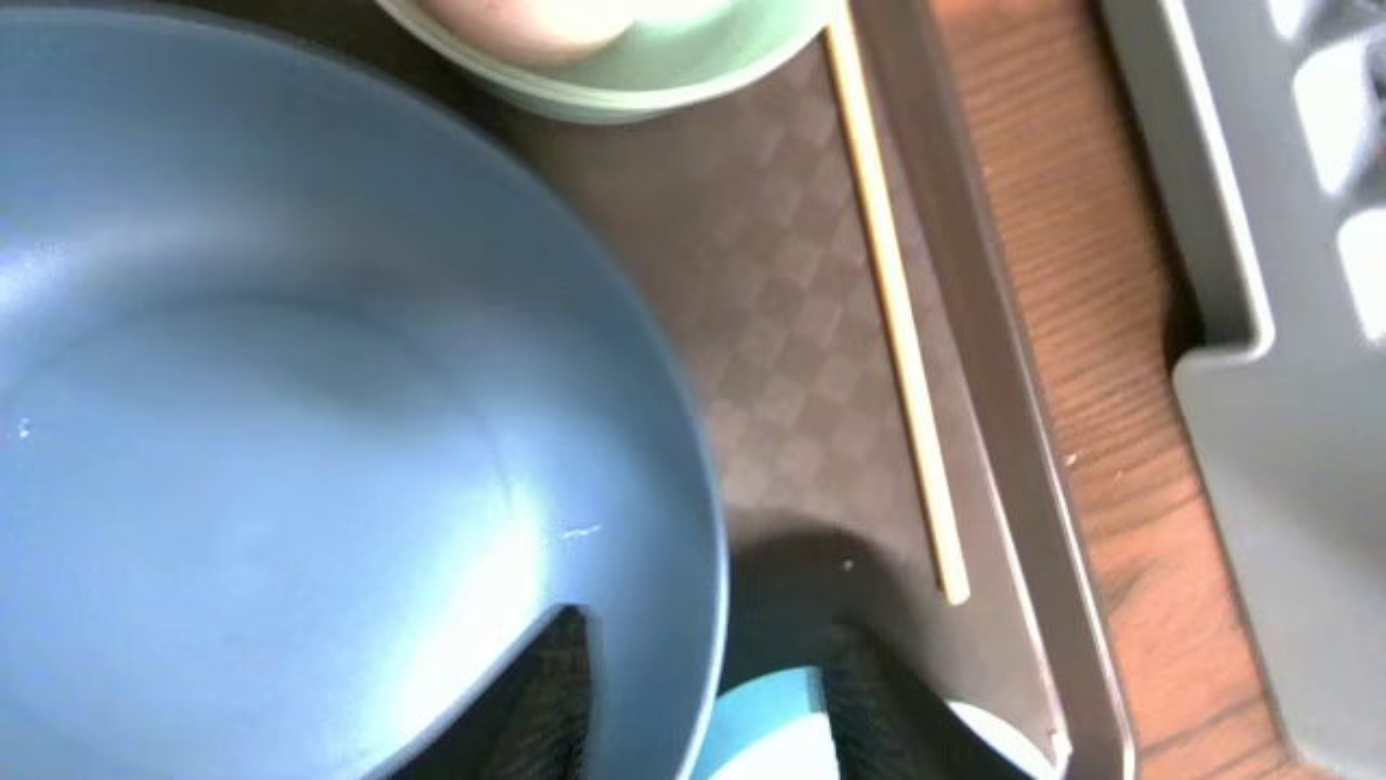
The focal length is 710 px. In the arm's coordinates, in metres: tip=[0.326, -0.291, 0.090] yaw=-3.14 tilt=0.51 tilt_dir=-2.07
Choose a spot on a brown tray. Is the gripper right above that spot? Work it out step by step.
Brown tray: pixel (709, 187)
Spot straight below the gripper: (613, 532)
Error right in the picture ≈ 0.027 m
Error up in the picture ≈ 0.088 m
Picture right, in the arm's axes = (cos(yaw), sin(yaw)) = (cos(-3.14), sin(-3.14)) = (-1.000, -0.002)
Picture up, in the arm's axes = (-sin(yaw), cos(yaw)) = (0.002, -1.000)
Move = error right × picture right + error up × picture up = 0.027 × (-1.000, -0.002) + 0.088 × (0.002, -1.000) = (-0.027, -0.088) m
Goal = tip + move = (0.326, -0.291) + (-0.027, -0.088) = (0.299, -0.379) m
Distance to move = √((-0.027)² + (-0.088)²) = 0.092 m
Lined up (within 0.02 m)? 0.092 ≥ 0.02, so no
